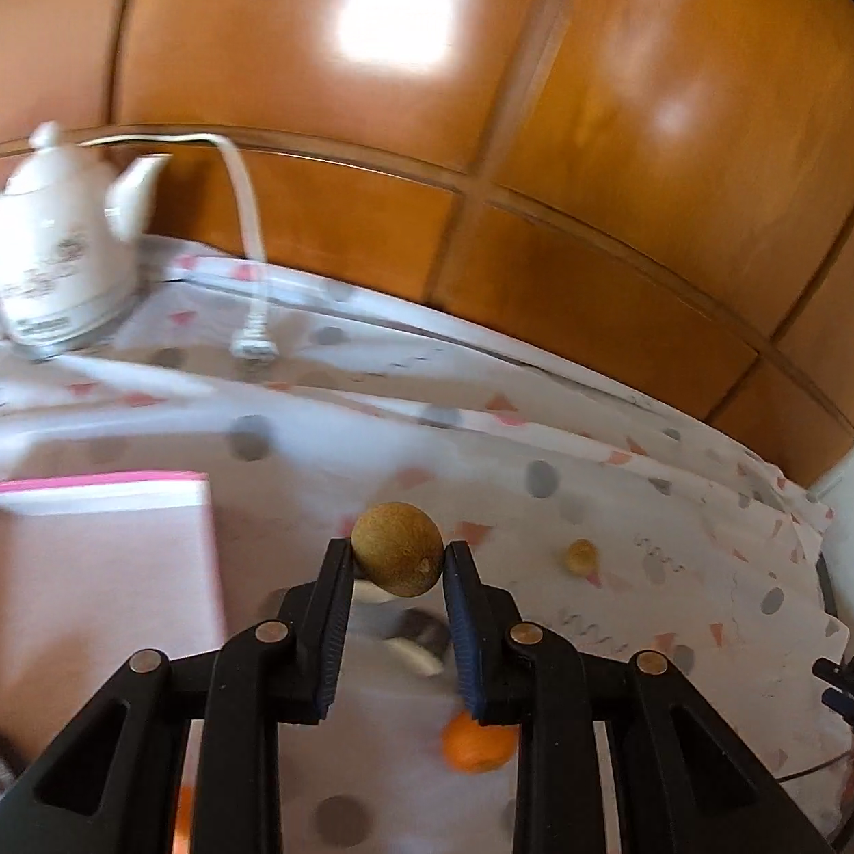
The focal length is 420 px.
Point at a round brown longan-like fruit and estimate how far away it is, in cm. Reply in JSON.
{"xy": [397, 543], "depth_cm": 12.3}
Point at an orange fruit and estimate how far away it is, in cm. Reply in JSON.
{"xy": [473, 747], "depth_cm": 16.2}
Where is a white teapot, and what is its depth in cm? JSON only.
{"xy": [63, 232], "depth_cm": 21.2}
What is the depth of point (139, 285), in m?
0.336
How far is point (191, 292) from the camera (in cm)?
35.5
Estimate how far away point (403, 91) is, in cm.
24.6
